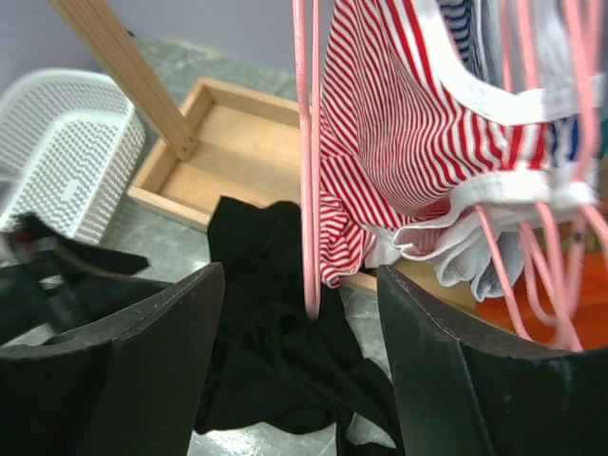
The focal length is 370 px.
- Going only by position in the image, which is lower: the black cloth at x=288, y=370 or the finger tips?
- the black cloth at x=288, y=370
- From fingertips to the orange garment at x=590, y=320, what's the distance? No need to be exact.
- about 25cm
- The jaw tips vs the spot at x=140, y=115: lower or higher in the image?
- lower
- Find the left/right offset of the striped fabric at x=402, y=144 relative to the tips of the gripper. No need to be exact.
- right by 7cm
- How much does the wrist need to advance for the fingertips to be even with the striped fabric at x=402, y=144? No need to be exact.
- about 13cm
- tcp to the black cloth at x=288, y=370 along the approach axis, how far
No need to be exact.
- about 7cm
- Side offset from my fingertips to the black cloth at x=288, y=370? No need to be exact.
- left by 2cm
